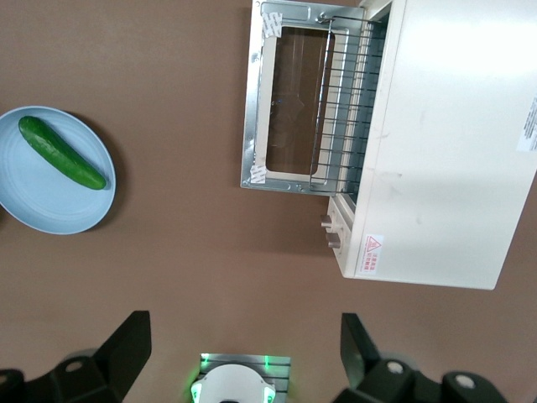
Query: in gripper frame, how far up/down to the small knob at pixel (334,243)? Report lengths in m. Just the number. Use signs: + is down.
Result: 0.042
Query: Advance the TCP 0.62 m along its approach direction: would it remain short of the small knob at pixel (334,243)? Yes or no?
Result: No
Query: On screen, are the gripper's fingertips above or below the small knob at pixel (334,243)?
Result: Below
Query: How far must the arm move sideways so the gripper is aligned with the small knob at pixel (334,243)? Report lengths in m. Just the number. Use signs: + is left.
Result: -0.095
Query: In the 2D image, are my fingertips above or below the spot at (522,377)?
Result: Above
